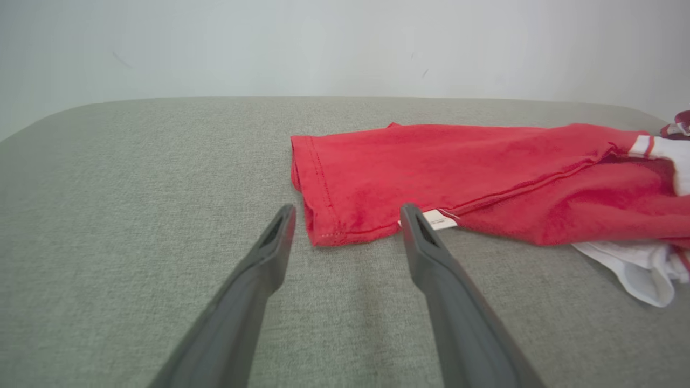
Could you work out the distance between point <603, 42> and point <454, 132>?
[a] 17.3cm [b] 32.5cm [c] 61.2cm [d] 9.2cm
c
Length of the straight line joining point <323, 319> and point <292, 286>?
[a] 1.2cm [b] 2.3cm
b
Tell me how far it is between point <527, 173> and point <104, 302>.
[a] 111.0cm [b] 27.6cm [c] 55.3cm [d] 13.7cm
b
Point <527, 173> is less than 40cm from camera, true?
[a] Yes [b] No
a
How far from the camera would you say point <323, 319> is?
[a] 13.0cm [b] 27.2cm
a
